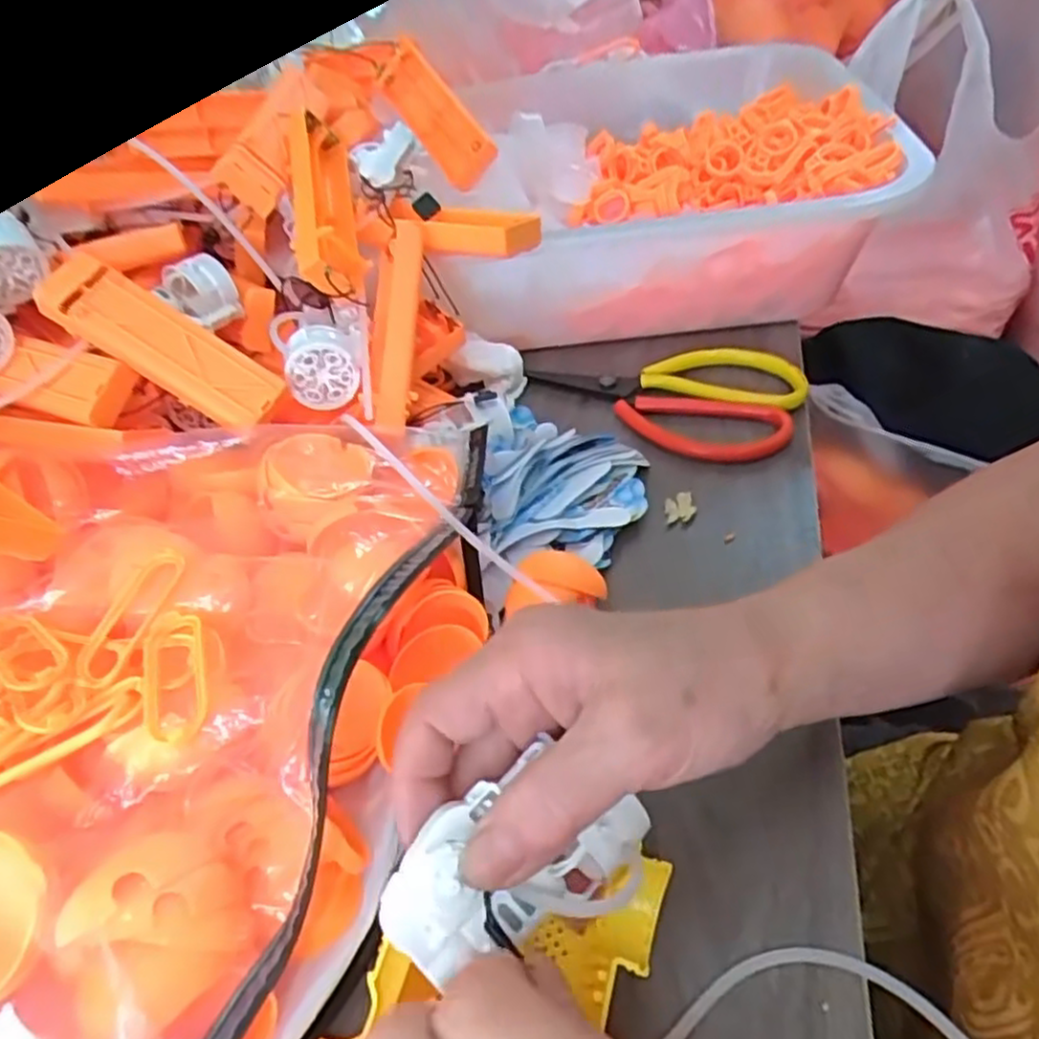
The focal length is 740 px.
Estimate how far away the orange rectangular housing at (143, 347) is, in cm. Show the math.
Opposite edges: (49, 273), (267, 414)
Actual span across the line of sight ≈ 11.5 cm
Apparent span = √((267 - 49)² + (414 - 273)²) = 260 px
Depth = focal length · actual span / apparent span = 740 · 11.5 / 260 = 32.7 cm
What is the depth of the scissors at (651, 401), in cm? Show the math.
Opposite edges: (529, 379), (808, 381)
Actual span across the line of sight ≈ 15.6 cm
Apparent span = √((808 - 529)² + (381 - 379)²) = 279 px
Depth = focal length · actual span / apparent span = 740 · 15.6 / 279 = 41.4 cm
